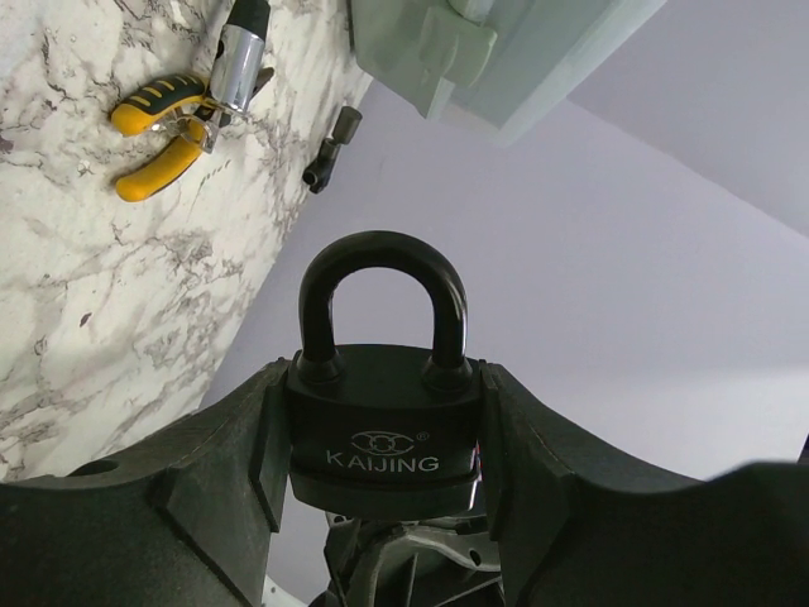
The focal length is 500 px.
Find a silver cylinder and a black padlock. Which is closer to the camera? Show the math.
Silver cylinder: at (240, 51), depth ≈ 24.9 cm
Black padlock: at (383, 416), depth ≈ 12.3 cm
Comparison: 12.3 < 24.9
Closer to the camera: black padlock
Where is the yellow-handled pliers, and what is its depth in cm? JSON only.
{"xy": [158, 101], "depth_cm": 22.6}
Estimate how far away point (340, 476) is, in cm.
13.4
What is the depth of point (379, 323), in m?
0.781
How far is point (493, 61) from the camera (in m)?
0.426
